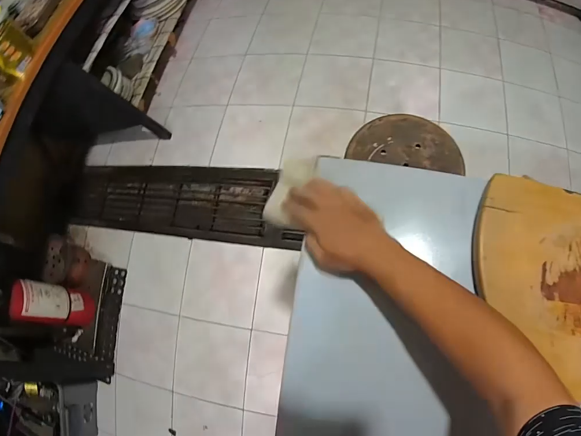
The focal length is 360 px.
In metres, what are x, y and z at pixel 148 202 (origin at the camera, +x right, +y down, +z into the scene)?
(-0.619, -0.079, 1.463)

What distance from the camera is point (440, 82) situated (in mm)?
1286

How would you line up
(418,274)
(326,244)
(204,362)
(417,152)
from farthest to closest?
(204,362) → (417,152) → (326,244) → (418,274)

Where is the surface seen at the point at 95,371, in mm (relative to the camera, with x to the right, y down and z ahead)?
(-860, 600, 1238)

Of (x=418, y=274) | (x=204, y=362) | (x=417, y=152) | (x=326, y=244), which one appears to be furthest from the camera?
(x=204, y=362)

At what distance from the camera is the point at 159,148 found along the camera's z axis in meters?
1.46

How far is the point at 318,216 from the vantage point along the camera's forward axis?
44.7 cm

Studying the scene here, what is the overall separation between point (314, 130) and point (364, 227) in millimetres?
978

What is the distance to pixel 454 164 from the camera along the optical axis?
2.470 ft

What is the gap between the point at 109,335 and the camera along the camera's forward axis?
4.117 feet

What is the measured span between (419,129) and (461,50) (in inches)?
33.46

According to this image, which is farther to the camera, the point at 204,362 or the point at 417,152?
the point at 204,362

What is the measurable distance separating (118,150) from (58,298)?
2.354 ft

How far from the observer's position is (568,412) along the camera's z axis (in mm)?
188

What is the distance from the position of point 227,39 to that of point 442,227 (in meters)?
1.30

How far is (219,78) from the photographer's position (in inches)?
58.10

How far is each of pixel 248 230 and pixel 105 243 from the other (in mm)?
656

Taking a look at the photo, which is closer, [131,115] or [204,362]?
[204,362]

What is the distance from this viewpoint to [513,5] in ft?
4.34

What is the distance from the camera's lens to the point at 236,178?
1.49 meters

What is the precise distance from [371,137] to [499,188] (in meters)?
0.40

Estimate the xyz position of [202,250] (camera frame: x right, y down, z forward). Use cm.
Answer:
(-33.2, 11.4, 130.9)

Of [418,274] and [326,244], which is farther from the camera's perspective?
[326,244]
